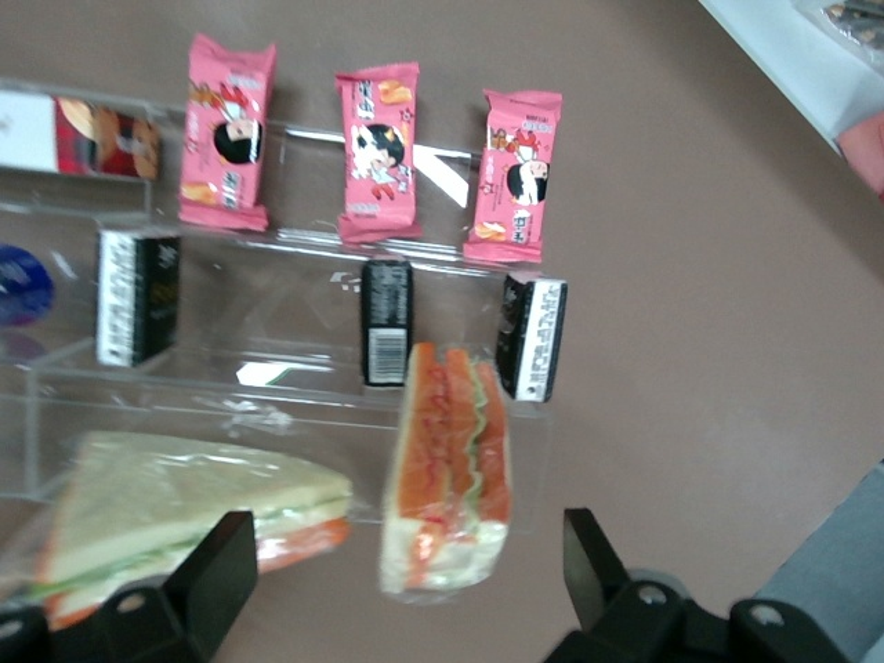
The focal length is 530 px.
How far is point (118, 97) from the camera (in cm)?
39.5
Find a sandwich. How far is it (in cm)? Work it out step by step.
Pixel: (142, 497)
Edge pixels: (48, 538), (316, 464)
Size in pixels = sqrt((316 - 48)^2 + (538 - 464)^2) = 278 px
Actual size ≈ 12.6 cm
Depth = focal length * actual size / size in pixels = 530 * 12.6 / 278 = 24.0 cm
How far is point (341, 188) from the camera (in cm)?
42.4
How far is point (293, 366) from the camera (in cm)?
44.4
